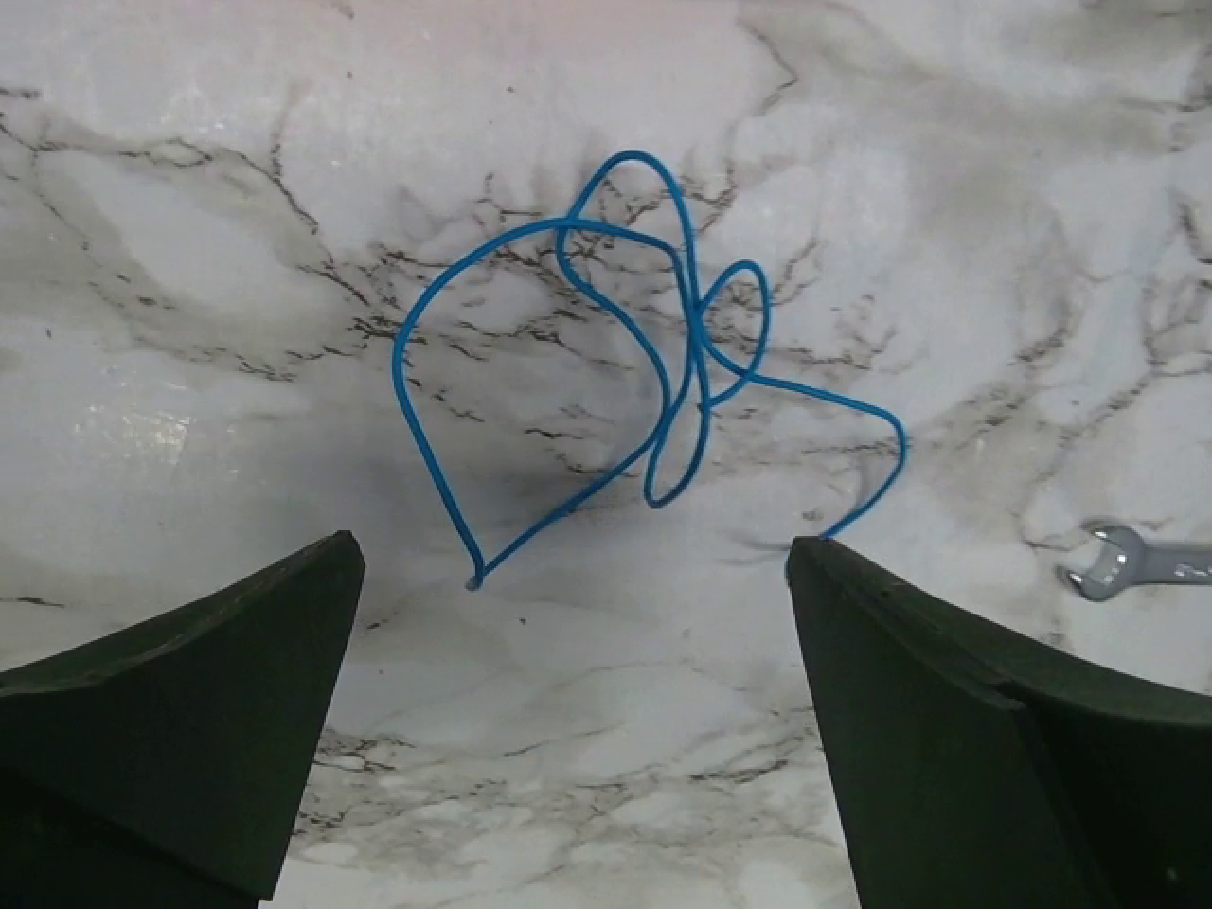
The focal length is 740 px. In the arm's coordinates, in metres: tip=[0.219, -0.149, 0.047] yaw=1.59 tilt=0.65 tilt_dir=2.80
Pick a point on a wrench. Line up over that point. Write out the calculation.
Wrench: pixel (1129, 563)
Spot straight below the gripper: (550, 508)
Gap right in the picture: about 0.174 m
Gap up in the picture: about -0.031 m
Picture right, in the arm's axes = (cos(yaw), sin(yaw)) = (cos(1.59), sin(1.59)) = (-0.019, 1.000)
Picture up, in the arm's axes = (-sin(yaw), cos(yaw)) = (-1.000, -0.019)
Move = gap right * picture right + gap up * picture up = 0.174 * (-0.019, 1.000) + (-0.031) * (-1.000, -0.019) = (0.028, 0.175) m
Goal = tip + move = (0.219, -0.149) + (0.028, 0.175) = (0.247, 0.026) m
Length of the move = sqrt(0.028^2 + 0.175^2) = 0.177 m
Lined up before the move (within 0.02 m)? 0.177 >= 0.02, so no
